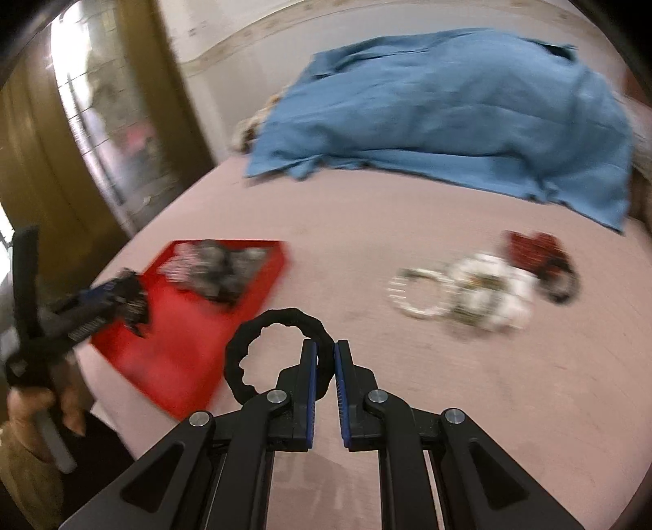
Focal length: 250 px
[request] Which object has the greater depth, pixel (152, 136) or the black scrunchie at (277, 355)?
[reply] Pixel (152, 136).
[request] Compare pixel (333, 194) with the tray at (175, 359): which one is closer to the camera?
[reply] The tray at (175, 359).
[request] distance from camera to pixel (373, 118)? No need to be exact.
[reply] 444 millimeters.
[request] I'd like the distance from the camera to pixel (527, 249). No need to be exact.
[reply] 221 millimeters.
